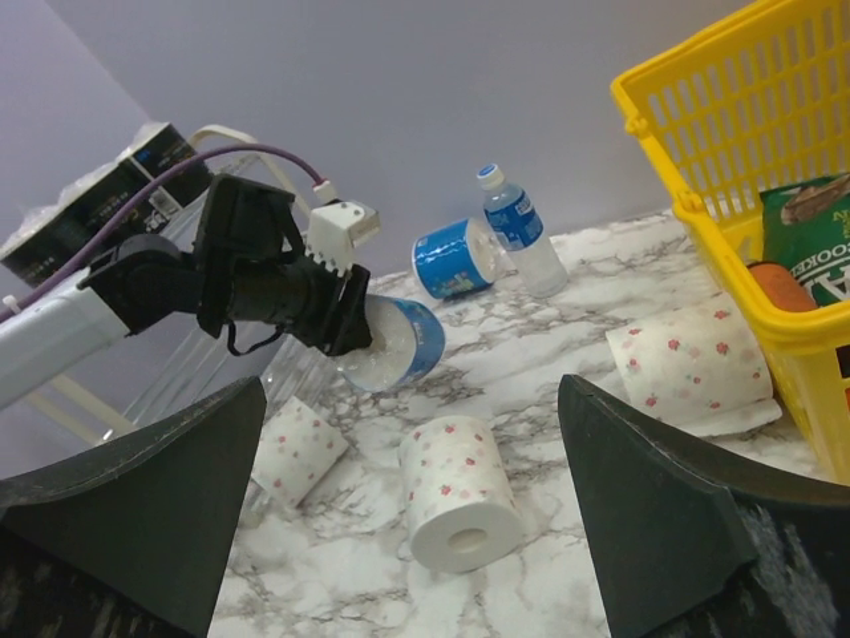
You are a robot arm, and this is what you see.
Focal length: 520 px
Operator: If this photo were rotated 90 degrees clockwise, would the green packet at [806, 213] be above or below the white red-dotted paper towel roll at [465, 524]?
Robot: below
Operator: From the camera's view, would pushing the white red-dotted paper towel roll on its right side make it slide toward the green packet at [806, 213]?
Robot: no
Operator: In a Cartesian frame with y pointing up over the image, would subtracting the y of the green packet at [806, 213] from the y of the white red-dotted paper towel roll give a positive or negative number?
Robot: negative
